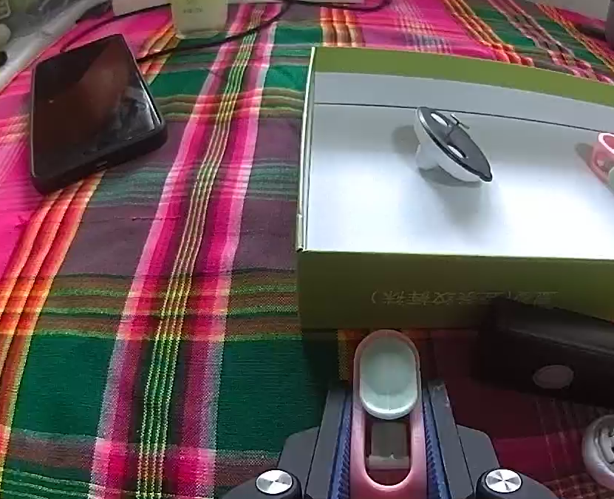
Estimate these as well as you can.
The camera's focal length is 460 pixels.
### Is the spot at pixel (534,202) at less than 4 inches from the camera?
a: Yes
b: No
b

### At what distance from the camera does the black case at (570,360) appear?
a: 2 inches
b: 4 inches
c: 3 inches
b

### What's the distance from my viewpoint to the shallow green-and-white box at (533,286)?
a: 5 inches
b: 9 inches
a

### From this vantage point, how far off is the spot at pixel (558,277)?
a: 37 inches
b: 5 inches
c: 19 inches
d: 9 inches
b

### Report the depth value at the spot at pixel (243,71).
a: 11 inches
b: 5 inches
a

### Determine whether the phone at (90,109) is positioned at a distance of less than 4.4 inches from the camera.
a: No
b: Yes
a

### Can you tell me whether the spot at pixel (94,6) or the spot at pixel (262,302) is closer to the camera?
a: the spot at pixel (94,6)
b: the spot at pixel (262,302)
b

